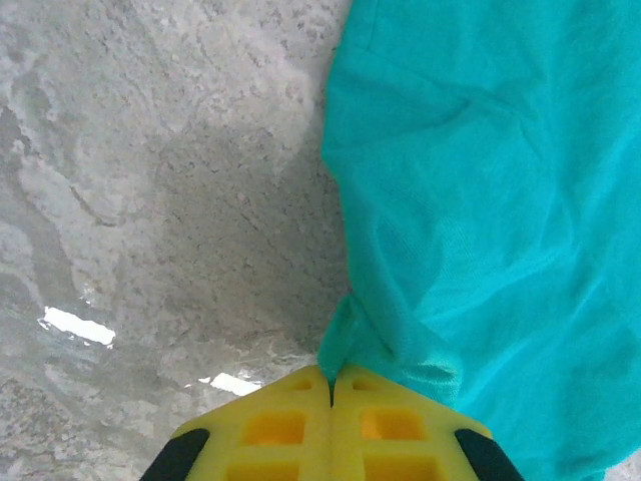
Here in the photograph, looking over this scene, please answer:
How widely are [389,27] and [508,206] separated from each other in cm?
6.4

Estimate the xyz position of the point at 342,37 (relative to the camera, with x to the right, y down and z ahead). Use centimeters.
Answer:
(0.4, -5.4, 10.4)

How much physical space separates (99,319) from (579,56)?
0.530ft

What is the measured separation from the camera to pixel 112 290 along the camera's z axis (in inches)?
3.96

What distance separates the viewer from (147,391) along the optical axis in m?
0.107

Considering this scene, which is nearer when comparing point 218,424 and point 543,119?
point 218,424

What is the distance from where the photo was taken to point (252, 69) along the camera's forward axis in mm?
100

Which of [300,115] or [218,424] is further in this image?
[300,115]

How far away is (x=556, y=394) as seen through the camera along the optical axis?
144 mm

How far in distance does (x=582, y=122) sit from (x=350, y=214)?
85 mm

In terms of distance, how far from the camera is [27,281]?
95mm

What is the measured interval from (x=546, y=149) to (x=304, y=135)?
0.078 meters

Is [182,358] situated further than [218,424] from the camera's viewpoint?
Yes

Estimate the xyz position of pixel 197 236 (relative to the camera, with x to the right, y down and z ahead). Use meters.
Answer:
(-0.034, -0.001, 0.104)

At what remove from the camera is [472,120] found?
11.4 cm

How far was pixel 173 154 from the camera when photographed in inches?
3.89

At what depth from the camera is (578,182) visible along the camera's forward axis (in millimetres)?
129

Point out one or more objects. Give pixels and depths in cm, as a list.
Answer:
- teal cloth (481, 200): 12.0 cm
